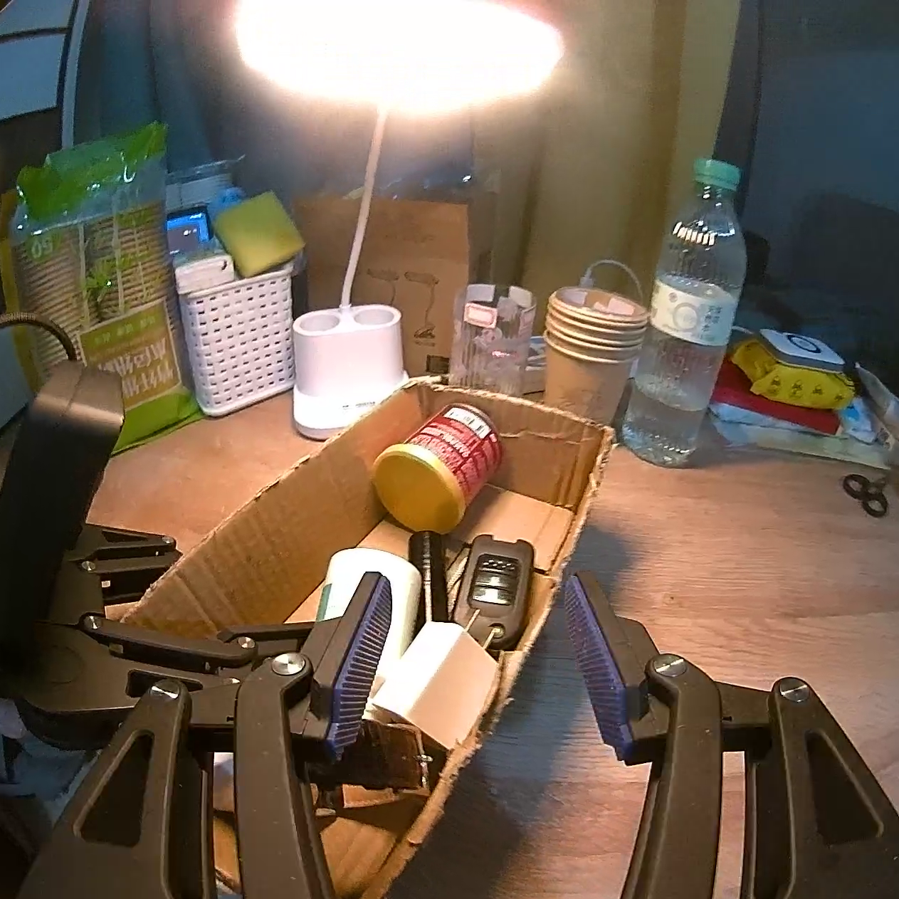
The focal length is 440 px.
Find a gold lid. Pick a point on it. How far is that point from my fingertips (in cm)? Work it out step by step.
Where the fingertips would meet: pixel (481, 585), depth ~ 12.9 cm
Gold lid: pixel (438, 467), depth ~ 22.0 cm
Ahead = object depth - fingertip depth = 22.0 - 12.9 = 9.1 cm
Right of the fingertips ~ -2.1 cm
Down from the fingertips ~ -3.5 cm
Distance = sqrt(ahead**2 + right**2 + down**2) = sqrt(9.1**2 + (-2.1)**2 + (-3.5)**2) = 10.0 cm
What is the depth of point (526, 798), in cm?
14.4
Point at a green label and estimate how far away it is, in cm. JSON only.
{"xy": [325, 601], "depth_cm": 16.5}
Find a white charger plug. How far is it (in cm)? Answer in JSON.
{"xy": [433, 675], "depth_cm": 14.4}
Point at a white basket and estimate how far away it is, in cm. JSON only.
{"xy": [235, 334], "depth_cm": 30.7}
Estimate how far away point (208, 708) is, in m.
0.065
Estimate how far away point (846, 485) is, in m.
0.317
